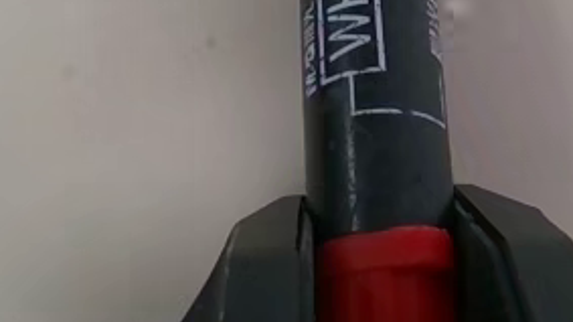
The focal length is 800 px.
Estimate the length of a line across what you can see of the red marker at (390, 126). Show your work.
Actual size: about 1.6 cm
Endpoints: (307, 130), (444, 125)
Size in the image = sqrt((444 - 307)^2 + (130 - 125)^2) = 137 px
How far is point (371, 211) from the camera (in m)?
0.086
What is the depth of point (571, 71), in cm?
12.0
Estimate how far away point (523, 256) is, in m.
0.075
